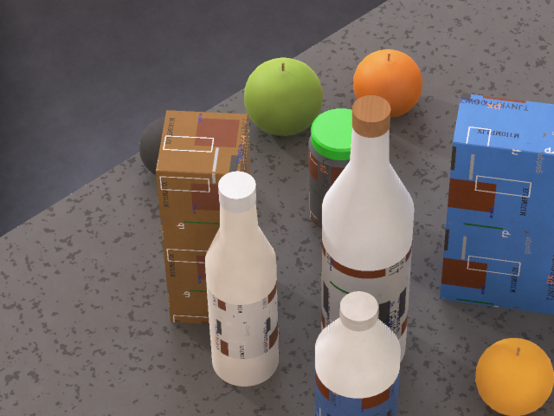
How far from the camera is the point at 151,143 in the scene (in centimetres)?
169.7

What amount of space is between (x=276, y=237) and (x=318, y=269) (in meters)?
0.056

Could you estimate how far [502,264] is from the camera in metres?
1.577

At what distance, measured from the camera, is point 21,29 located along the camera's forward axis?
318.1 centimetres

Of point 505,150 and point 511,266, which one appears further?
point 511,266

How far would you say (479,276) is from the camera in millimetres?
1594

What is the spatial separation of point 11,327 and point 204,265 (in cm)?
19.9

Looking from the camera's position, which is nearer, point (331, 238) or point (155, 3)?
point (331, 238)

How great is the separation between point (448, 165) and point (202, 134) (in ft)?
1.122

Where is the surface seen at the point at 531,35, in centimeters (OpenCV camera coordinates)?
(26.9, -18.2, 186.6)

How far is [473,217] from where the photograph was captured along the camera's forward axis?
153.8cm

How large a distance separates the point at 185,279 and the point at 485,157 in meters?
0.290

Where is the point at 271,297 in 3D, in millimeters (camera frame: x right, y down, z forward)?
(-5, 76, 1496)

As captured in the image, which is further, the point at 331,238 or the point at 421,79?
the point at 421,79

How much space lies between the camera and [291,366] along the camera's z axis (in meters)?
1.581

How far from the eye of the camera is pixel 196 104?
3.045m

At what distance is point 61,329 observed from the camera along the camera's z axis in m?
1.613
